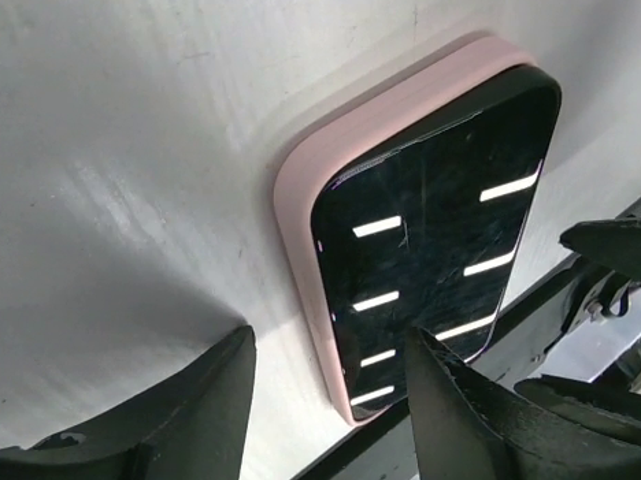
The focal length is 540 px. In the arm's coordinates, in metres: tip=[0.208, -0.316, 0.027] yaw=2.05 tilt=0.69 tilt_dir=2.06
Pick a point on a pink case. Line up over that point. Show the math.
Pink case: at (340, 142)
Going straight down, the gripper lands at: (320, 329)
Offset right in the picture ~ 0.008 m
Offset up in the picture ~ 0.058 m
Picture right, in the arm's axes = (cos(yaw), sin(yaw)) = (cos(2.05), sin(2.05)) = (-0.461, 0.887)
Picture up, in the arm's axes = (-sin(yaw), cos(yaw)) = (-0.887, -0.461)
Move = offset right * picture right + offset up * picture up = 0.008 * (-0.461, 0.887) + 0.058 * (-0.887, -0.461) = (-0.055, -0.020) m
New position = tip + move = (0.208, -0.316) + (-0.055, -0.020) = (0.153, -0.336) m
Distance to move = sqrt((-0.055)**2 + (-0.020)**2) = 0.059 m
Lined up before moving (within 0.02 m)? 0.059 >= 0.02, so no
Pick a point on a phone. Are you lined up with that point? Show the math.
Phone: at (404, 198)
Going straight down, the gripper lands at: (320, 329)
Offset right in the picture ~ 0.020 m
Offset up in the picture ~ 0.041 m
Picture right, in the arm's axes = (cos(yaw), sin(yaw)) = (cos(2.05), sin(2.05)) = (-0.461, 0.887)
Picture up, in the arm's axes = (-sin(yaw), cos(yaw)) = (-0.887, -0.461)
Move = offset right * picture right + offset up * picture up = 0.020 * (-0.461, 0.887) + 0.041 * (-0.887, -0.461) = (-0.046, -0.001) m
New position = tip + move = (0.208, -0.316) + (-0.046, -0.001) = (0.162, -0.317) m
Distance to move = sqrt((-0.046)**2 + (-0.001)**2) = 0.046 m
Lined up (within 0.02 m)? 0.046 >= 0.02, so no
